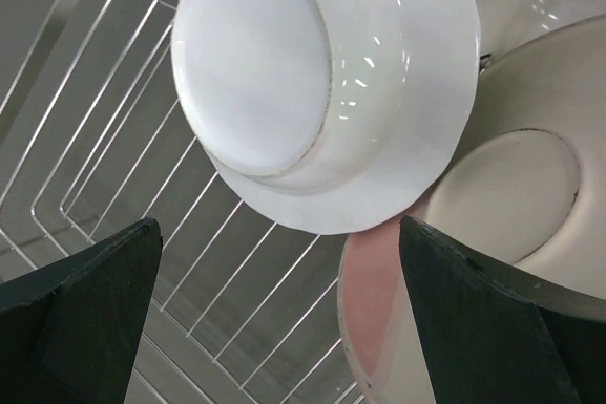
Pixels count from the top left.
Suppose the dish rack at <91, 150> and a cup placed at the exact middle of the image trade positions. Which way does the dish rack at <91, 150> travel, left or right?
right
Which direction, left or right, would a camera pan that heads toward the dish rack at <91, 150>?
left
